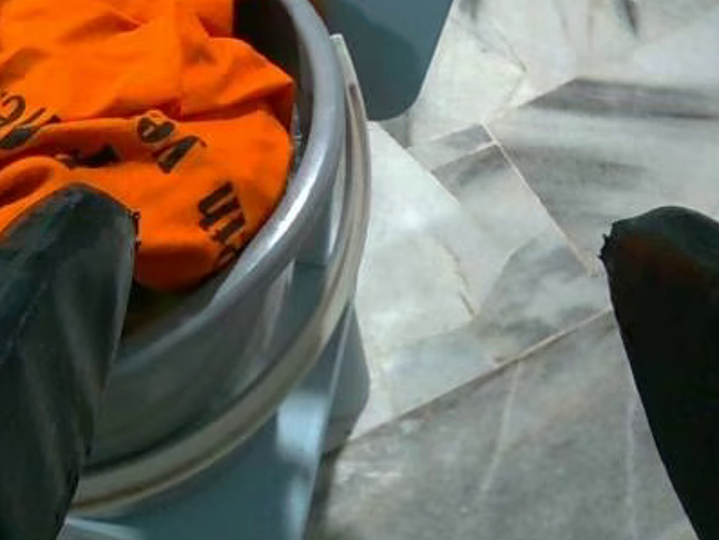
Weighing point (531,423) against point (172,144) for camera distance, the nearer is point (172,144).
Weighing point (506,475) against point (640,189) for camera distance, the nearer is point (506,475).
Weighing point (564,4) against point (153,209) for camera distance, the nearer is point (153,209).
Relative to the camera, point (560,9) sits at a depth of 129.5 cm.
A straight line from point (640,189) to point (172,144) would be 94.7 cm long.
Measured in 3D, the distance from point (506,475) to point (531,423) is 7.2 cm.
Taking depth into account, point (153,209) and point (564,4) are 122.1 cm apart.
